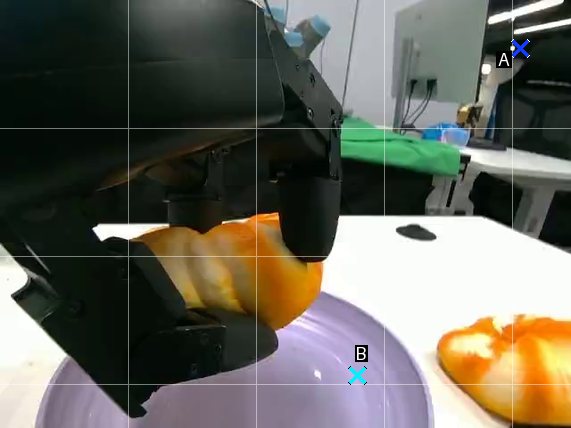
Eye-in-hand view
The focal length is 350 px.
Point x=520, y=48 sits 4.43 m from the camera.
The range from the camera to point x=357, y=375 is 0.23 m.
